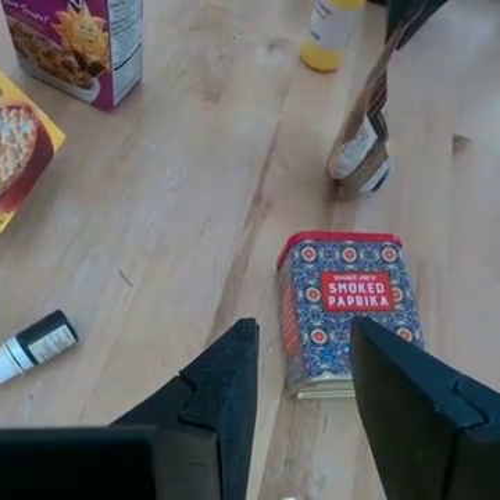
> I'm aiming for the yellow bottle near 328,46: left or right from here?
Right, judging by the image.
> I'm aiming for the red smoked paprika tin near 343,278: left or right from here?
Right, judging by the image.
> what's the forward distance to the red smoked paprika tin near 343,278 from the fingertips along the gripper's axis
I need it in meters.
0.120 meters.
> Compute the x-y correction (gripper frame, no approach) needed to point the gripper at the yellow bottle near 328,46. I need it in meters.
It's 0.043 meters right and 0.089 meters up in the gripper's frame.
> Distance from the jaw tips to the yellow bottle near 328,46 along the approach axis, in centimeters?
About 29.0 centimeters, forward only.
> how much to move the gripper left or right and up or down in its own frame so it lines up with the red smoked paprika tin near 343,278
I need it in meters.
Go 0.033 meters right and 0.036 meters down.
